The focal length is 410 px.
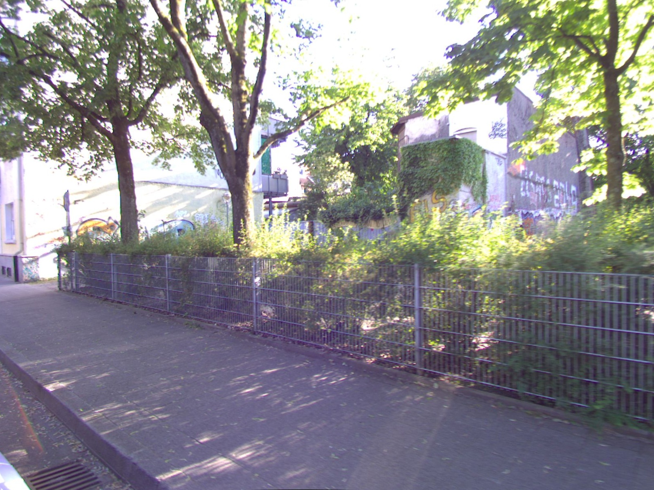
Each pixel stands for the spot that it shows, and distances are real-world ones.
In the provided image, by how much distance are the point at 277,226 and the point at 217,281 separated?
1.31m

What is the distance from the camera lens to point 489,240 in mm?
4244

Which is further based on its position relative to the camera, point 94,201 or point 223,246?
point 94,201

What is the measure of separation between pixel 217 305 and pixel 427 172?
1073 centimetres

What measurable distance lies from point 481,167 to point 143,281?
13.8 meters

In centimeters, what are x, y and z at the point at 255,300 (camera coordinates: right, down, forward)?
(-104, 77, 581)

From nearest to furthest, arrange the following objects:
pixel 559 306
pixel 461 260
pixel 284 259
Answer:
pixel 559 306
pixel 461 260
pixel 284 259

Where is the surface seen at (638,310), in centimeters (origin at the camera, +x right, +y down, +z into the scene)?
(236, 48, 324)

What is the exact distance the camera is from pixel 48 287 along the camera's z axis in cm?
1301

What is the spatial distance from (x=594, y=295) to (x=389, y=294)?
180 centimetres

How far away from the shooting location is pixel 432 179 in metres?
15.3

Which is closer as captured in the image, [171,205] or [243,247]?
[243,247]

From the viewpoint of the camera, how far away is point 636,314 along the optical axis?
329 cm

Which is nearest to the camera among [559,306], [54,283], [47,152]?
[559,306]

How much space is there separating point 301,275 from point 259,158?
261cm

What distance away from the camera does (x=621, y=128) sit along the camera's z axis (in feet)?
23.5

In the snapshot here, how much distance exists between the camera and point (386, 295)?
177 inches

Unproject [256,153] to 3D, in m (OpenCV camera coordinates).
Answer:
(-1.24, -1.55, 7.06)

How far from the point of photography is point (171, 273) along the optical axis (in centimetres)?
736

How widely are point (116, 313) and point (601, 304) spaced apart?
772 centimetres

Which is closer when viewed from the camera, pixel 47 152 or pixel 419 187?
pixel 47 152

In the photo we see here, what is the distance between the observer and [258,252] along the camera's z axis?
5731 millimetres

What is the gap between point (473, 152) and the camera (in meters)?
15.9
